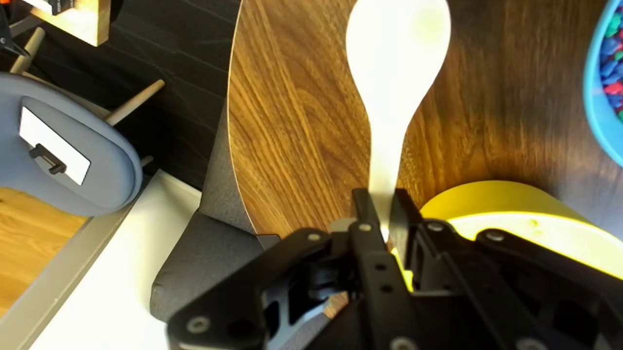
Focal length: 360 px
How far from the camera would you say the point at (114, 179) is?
about 150 centimetres
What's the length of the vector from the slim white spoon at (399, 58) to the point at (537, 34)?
about 12 centimetres
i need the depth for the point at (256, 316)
about 9 centimetres
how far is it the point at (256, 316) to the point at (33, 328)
about 178 centimetres
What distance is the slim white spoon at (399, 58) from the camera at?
about 15 centimetres
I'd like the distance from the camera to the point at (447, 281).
about 10 centimetres
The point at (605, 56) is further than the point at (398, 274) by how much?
about 8 centimetres
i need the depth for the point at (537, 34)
about 21 centimetres
